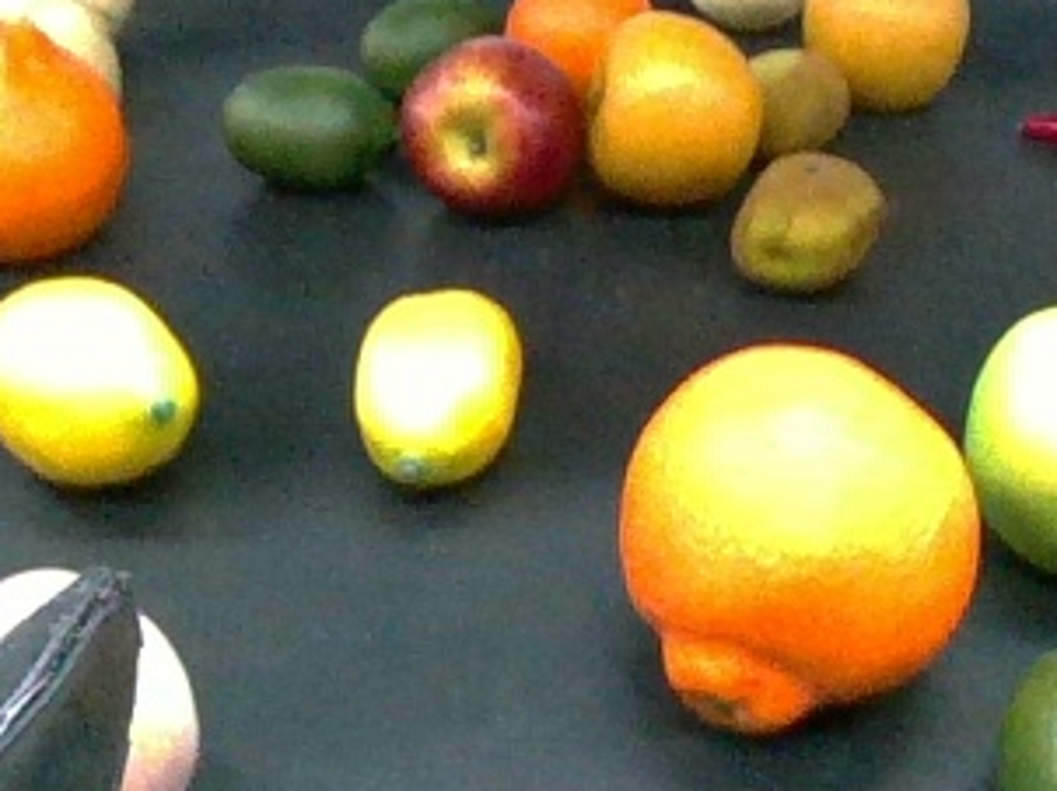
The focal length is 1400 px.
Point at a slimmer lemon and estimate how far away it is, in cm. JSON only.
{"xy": [439, 383], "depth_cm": 47.4}
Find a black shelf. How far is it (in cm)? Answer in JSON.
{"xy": [509, 649], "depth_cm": 41.6}
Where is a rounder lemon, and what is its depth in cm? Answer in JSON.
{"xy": [78, 383], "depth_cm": 45.3}
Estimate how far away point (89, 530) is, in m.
0.465
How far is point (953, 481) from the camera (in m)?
0.373
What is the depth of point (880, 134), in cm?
73.4
